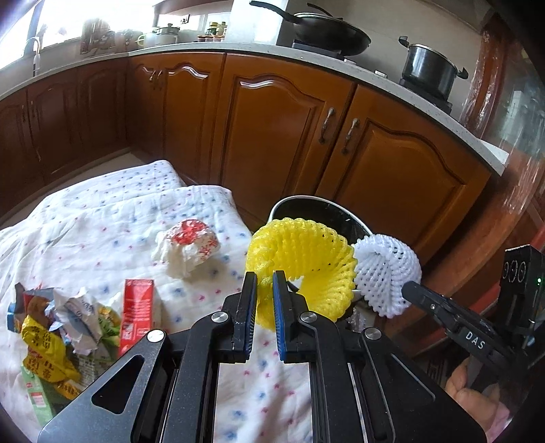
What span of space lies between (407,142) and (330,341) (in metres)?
0.553

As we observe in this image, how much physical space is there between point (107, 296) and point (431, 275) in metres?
0.856

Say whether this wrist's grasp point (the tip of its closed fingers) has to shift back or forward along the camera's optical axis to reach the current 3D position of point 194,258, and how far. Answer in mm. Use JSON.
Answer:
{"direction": "forward", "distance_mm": 87}

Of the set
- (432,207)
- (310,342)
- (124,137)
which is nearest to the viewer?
(310,342)

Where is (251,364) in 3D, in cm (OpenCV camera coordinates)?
(-1.1, 14.3, 18.1)

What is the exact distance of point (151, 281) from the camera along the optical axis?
0.178m

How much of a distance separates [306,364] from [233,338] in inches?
6.53

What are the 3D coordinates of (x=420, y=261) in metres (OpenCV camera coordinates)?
(0.512, 0.122, 0.530)

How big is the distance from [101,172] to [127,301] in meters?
1.390

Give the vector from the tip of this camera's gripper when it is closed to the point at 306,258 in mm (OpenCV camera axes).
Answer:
(30, -12, 7)

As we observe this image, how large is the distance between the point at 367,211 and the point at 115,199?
66.3 centimetres

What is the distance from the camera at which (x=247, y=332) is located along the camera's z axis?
7.5 centimetres

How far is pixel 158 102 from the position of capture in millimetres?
844

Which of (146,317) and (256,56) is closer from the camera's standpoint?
(146,317)

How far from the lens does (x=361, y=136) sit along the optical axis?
0.480 metres

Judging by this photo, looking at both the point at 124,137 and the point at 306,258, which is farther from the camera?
the point at 124,137

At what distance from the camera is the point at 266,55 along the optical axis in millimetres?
482

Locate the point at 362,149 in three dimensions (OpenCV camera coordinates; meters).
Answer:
(0.273, -0.201, 0.501)

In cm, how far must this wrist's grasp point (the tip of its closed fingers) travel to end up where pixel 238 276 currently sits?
12.9

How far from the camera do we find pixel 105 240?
0.783 feet

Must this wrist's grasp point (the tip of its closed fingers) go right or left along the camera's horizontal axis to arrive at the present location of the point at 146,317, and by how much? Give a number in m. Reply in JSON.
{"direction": "left", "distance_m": 0.101}

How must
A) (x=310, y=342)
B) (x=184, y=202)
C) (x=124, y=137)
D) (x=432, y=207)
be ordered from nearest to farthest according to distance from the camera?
1. (x=310, y=342)
2. (x=184, y=202)
3. (x=432, y=207)
4. (x=124, y=137)

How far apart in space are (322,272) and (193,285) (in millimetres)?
157

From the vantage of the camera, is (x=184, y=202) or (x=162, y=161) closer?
(x=184, y=202)

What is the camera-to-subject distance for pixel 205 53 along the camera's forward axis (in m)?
0.575

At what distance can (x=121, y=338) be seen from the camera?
13.0cm

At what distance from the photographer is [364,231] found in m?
0.350
